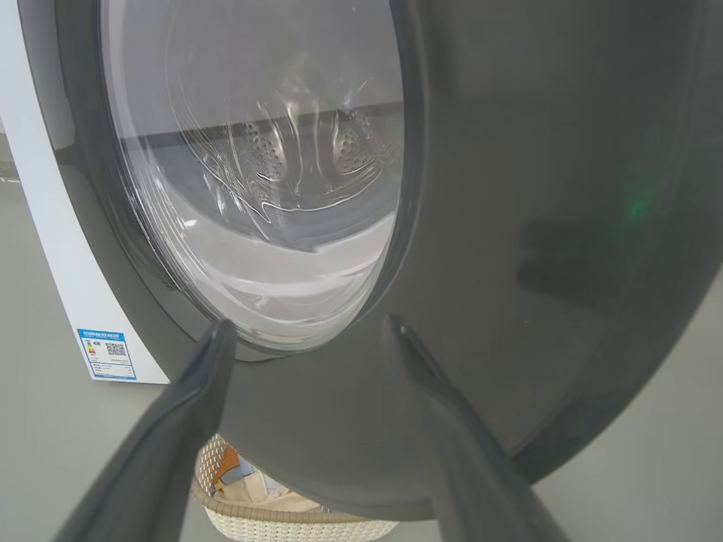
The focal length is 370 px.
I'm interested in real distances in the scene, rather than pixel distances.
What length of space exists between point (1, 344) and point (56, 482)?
0.299m

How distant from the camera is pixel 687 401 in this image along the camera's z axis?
0.799 metres

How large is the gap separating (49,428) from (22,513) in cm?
11.4

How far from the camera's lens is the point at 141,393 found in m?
0.554

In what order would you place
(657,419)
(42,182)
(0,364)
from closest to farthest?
(42,182)
(0,364)
(657,419)

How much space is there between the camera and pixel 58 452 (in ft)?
1.496

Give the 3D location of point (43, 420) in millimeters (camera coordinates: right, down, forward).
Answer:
(-456, 217, 483)

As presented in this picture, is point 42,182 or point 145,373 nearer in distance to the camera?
point 42,182

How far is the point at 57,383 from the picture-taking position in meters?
0.531

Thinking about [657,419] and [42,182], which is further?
[657,419]

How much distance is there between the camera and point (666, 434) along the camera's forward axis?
717mm

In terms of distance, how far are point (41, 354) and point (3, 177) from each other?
82.8cm

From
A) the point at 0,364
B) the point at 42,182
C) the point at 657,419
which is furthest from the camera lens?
the point at 657,419

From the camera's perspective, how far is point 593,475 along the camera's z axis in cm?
61.6

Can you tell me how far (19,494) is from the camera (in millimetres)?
405

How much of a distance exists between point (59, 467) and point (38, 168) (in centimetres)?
38.4

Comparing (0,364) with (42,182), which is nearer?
(42,182)

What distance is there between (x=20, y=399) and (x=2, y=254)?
44.2cm

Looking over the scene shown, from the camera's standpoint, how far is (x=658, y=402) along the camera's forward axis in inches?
30.87

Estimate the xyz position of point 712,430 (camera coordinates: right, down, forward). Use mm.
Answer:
(661, 302, 746)

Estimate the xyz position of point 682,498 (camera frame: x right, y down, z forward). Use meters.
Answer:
(0.500, 0.355, 0.612)

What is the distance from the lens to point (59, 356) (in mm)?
570

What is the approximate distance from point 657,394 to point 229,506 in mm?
849
